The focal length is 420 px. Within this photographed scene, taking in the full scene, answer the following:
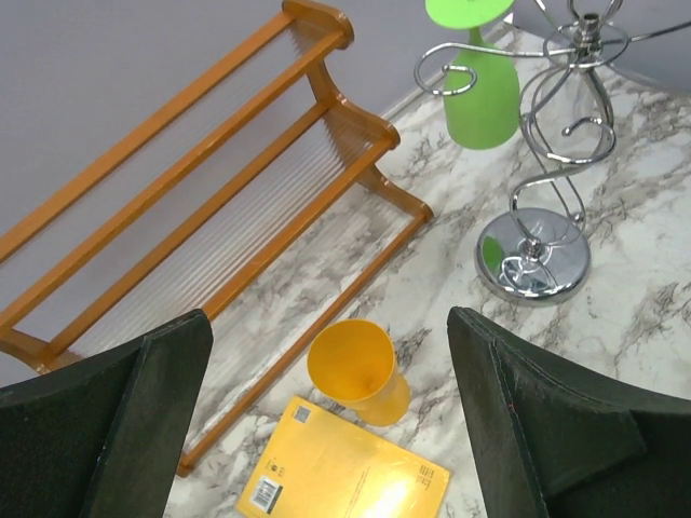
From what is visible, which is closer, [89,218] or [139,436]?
[139,436]

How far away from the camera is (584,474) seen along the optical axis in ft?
0.217

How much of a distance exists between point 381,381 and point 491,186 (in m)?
0.353

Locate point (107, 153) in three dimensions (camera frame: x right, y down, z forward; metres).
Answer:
(-0.251, -0.115, 0.435)

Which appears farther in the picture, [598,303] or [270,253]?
[598,303]

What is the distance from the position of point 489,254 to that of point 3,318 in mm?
539

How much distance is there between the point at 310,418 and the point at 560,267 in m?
0.376

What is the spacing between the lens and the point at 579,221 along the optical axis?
0.587 meters

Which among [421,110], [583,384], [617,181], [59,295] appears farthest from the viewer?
[421,110]

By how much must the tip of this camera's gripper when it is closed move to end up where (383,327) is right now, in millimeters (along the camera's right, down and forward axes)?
(54, 68, 435)

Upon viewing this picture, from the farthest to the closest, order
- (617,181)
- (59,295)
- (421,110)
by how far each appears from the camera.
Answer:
(421,110) > (617,181) > (59,295)

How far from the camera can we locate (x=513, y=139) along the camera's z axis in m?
0.686

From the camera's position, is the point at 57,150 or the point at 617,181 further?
the point at 617,181

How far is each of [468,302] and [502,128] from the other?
231mm

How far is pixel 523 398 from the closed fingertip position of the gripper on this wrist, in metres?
0.075

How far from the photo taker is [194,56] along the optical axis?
527mm

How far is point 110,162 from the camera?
16.99 inches

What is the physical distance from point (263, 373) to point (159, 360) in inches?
19.95

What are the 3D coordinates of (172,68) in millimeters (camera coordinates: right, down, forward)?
(-219, -243, 519)

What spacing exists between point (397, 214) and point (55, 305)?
0.488 metres

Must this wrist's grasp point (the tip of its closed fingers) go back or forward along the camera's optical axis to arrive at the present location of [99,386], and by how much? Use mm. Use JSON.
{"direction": "back", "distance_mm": 66}

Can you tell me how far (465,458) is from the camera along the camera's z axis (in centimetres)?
48.2

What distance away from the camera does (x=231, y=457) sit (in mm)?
547

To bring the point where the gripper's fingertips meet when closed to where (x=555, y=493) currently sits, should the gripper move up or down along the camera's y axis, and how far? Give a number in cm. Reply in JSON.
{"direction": "down", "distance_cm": 2.3}

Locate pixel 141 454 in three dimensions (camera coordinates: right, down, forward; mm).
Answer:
(-49, 45, 99)

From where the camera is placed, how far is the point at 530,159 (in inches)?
26.00

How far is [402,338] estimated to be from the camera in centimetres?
57.0
